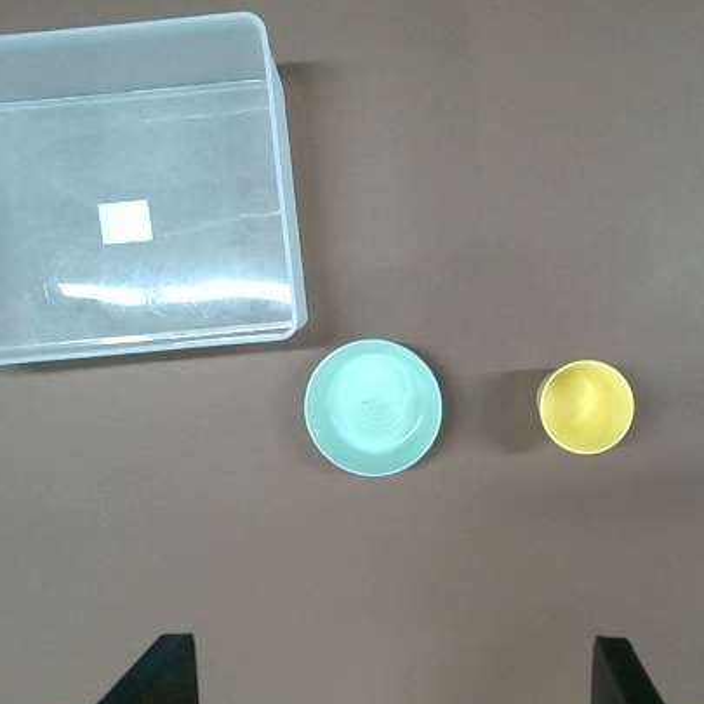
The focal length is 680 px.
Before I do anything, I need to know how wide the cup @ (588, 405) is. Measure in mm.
The cup @ (588, 405): about 80 mm.
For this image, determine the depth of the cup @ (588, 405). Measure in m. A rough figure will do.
The cup @ (588, 405) sits about 0.60 m away.
